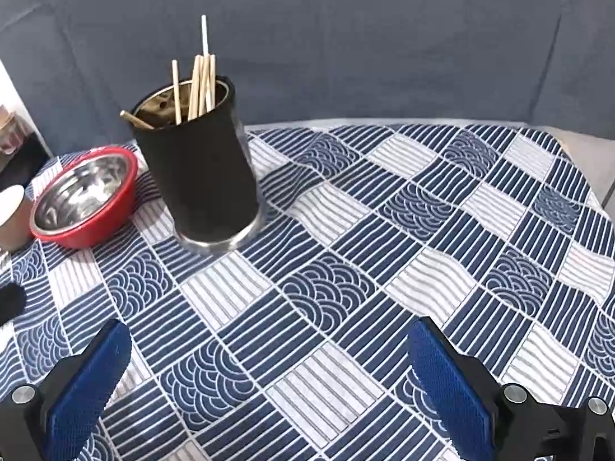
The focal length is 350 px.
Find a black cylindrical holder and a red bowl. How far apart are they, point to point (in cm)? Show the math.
Black cylindrical holder: at (198, 162), depth ≈ 31.1 cm
Red bowl: at (86, 198), depth ≈ 48.2 cm
Offset in the image plane ≈ 21.3 cm
Depth offset = 48.2 - 31.1 = 17.1 cm
Straight-line distance = √(offset in the image plane² + depth offset²) = √(21.3² + 17.1²) = 27.3 cm
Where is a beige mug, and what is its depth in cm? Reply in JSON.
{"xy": [5, 218], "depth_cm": 41.6}
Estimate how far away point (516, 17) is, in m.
0.317
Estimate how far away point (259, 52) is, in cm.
44.7
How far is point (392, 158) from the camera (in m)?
0.448
